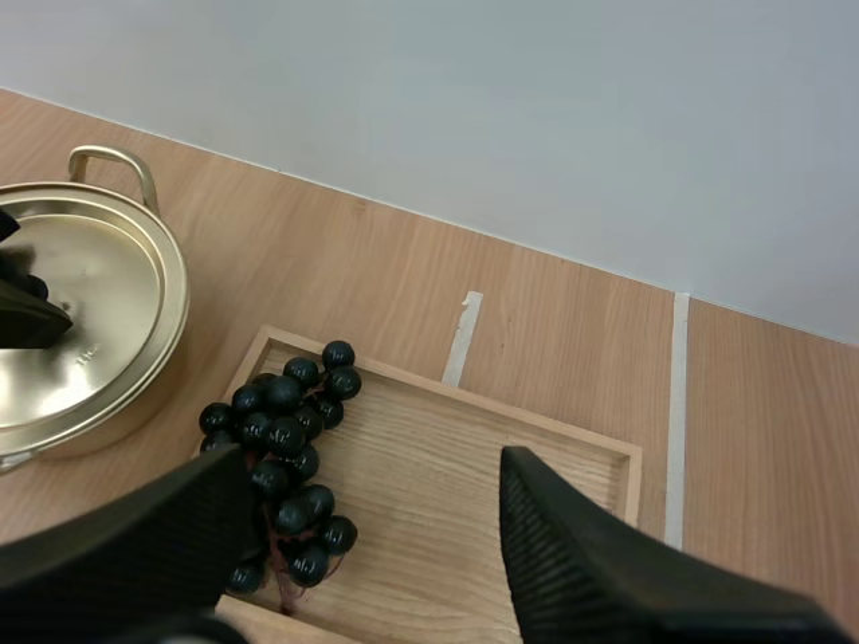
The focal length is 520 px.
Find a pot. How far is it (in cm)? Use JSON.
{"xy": [105, 255], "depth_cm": 29.9}
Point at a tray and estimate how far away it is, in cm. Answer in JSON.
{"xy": [410, 462], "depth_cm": 32.4}
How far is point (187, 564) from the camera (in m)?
0.094
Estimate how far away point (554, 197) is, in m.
0.378
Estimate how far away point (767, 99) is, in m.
0.279
